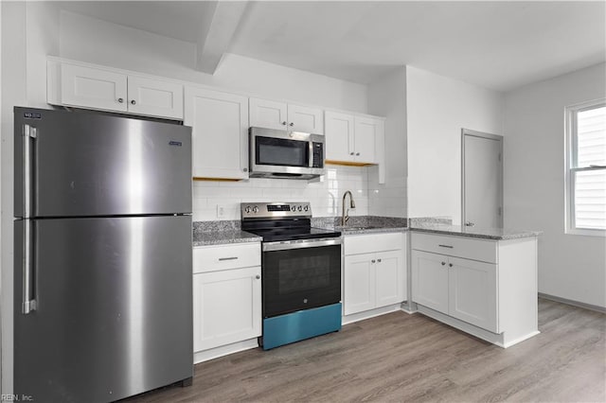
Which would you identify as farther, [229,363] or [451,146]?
[451,146]

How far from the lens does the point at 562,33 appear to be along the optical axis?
264cm

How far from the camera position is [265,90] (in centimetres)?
316

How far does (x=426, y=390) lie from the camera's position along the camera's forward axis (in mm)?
1885

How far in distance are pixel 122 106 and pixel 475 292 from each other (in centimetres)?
317

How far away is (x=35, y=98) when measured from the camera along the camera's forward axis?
1896 mm

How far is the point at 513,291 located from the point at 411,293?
943 millimetres

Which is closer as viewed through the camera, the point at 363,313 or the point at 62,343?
the point at 62,343

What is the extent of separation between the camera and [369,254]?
296 centimetres

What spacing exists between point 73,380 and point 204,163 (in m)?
1.61

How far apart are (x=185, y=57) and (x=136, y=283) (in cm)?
210

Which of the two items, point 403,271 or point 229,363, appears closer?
point 229,363

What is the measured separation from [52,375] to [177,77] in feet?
7.81

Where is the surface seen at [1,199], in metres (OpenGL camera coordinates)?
(-1.65, 0.01, -1.64)

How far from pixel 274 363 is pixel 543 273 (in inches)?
138

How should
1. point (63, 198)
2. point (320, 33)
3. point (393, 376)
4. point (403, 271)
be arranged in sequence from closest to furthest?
point (63, 198), point (393, 376), point (320, 33), point (403, 271)

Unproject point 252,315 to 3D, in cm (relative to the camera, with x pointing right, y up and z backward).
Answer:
(-40, -89, -235)

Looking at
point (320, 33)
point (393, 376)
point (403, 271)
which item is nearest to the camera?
point (393, 376)

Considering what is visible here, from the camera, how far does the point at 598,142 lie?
3.27 meters

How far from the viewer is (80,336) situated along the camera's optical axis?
1.62 metres

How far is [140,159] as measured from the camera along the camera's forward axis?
1.77 metres

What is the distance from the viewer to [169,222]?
186 centimetres

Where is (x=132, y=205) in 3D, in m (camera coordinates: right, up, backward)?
(-0.99, -0.02, -1.74)
